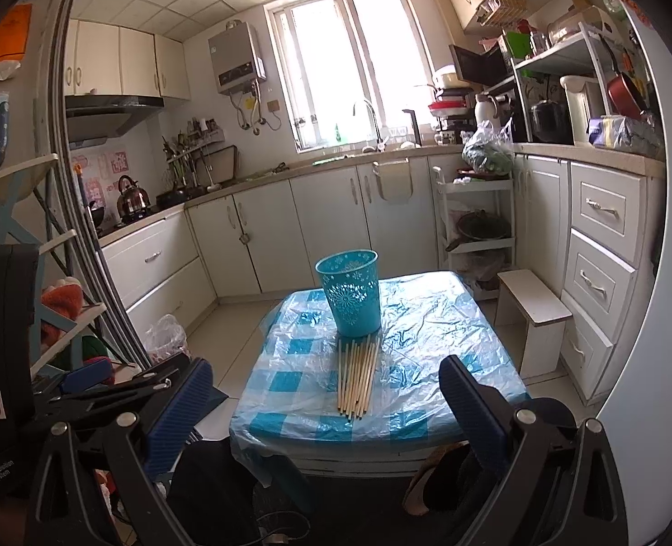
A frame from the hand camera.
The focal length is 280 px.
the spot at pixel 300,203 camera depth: 152 centimeters
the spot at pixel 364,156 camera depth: 135 centimeters
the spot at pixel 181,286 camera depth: 153 centimeters
